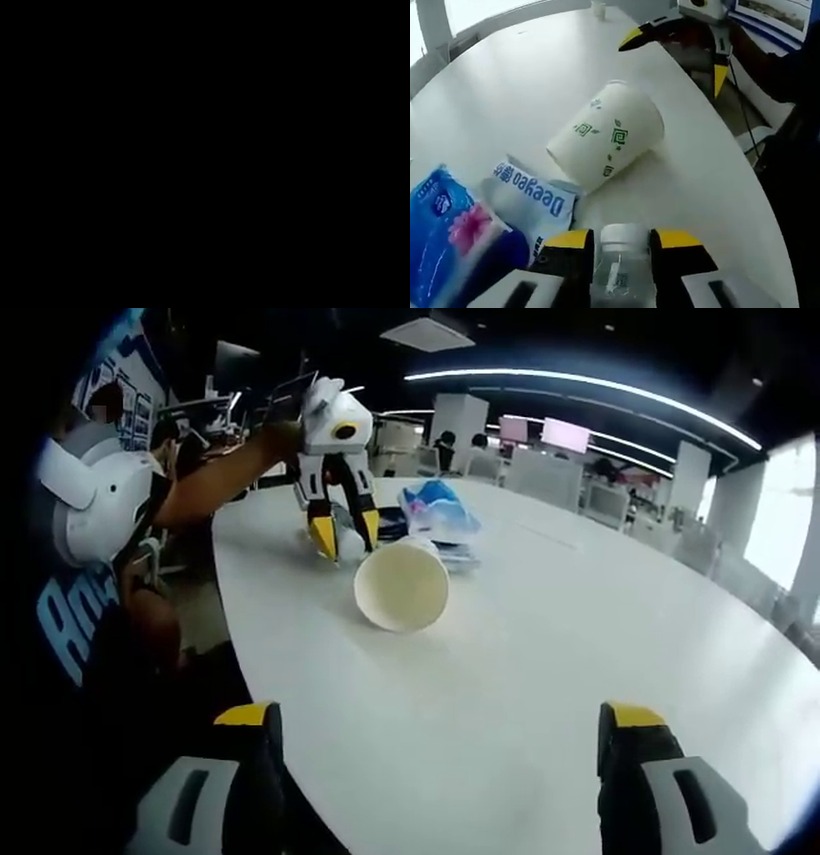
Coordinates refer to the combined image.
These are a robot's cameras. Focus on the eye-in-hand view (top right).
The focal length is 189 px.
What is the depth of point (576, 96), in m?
0.272
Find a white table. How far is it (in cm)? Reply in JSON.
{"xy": [515, 85], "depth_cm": 31.7}
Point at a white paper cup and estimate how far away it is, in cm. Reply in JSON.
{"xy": [607, 141], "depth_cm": 13.4}
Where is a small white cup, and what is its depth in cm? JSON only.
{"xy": [599, 6], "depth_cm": 73.4}
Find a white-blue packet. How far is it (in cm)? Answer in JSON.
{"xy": [534, 199], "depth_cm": 13.4}
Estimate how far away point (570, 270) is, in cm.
6.4
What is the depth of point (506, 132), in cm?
22.3
